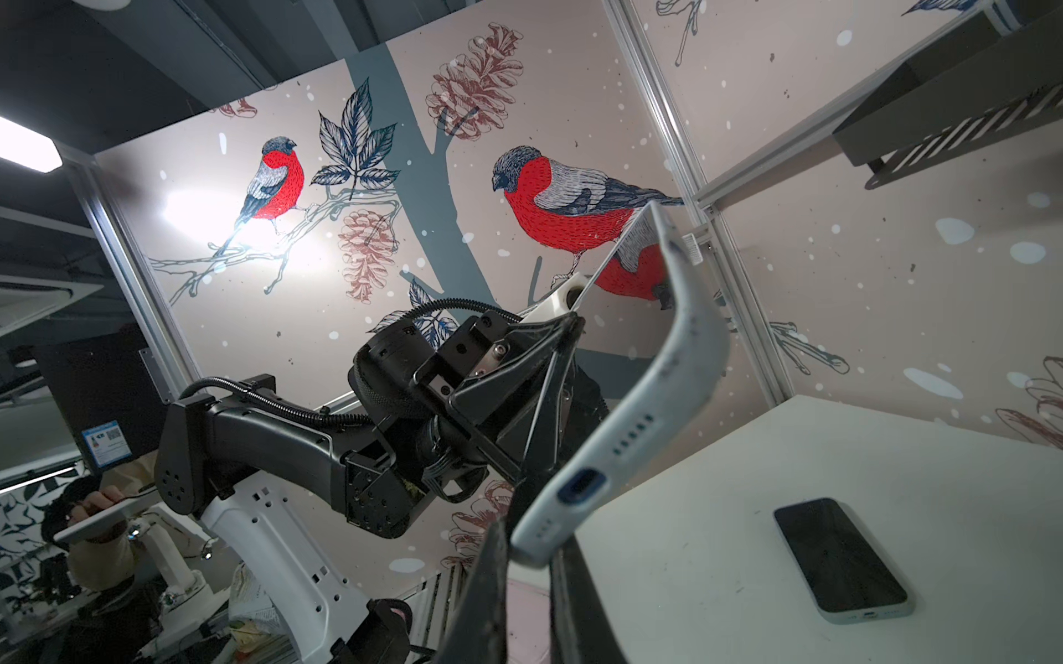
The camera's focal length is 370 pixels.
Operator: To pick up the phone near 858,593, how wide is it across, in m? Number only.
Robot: 0.074
